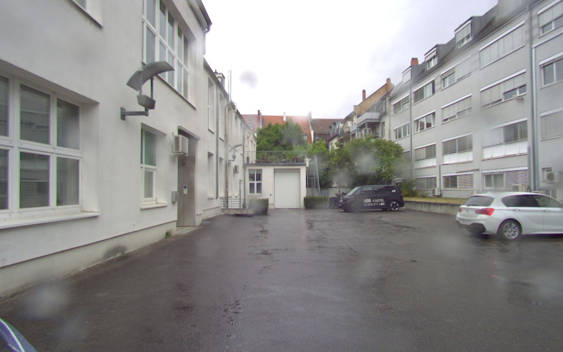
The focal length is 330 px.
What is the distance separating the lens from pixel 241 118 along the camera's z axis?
28.1 m

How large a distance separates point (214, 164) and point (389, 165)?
21672 mm

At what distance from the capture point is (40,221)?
15.6 ft

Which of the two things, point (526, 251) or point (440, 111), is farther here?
point (440, 111)

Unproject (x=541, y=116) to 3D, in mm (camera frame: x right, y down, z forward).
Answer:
(15655, -3467, 20008)

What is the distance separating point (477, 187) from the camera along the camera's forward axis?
2565 cm

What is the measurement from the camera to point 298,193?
3054 centimetres

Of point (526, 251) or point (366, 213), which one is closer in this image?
point (526, 251)

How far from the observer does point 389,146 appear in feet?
119

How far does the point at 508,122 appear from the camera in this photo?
74.1 ft

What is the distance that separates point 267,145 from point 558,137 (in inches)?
1705

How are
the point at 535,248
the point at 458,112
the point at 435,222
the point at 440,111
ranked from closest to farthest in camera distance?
the point at 535,248, the point at 435,222, the point at 458,112, the point at 440,111

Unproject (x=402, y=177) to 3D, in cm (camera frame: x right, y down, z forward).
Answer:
(1408, 18, 3851)

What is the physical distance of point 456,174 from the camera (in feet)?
92.7

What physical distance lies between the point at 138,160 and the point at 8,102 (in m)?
2.80

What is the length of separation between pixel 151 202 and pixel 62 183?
8.57 feet

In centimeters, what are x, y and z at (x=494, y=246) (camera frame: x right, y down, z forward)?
(632, 203, 984)

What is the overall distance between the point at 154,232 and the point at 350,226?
836cm

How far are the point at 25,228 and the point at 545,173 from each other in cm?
2467

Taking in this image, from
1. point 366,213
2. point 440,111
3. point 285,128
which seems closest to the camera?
point 366,213

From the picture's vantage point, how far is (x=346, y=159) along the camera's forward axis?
36.4m

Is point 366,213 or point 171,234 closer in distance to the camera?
point 171,234

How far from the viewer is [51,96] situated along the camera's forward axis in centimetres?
557
